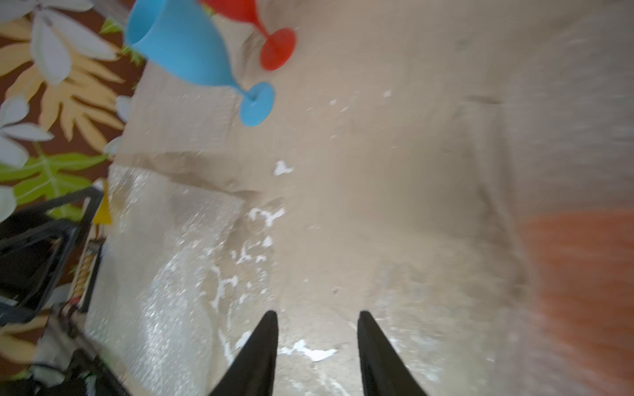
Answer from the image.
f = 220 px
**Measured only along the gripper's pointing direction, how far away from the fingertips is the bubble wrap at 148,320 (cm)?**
18.4 cm.

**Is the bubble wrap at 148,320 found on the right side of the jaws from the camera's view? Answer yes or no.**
No.

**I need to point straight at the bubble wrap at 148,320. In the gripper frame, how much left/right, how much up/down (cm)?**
Left by 28.3 cm, then down by 25.3 cm.

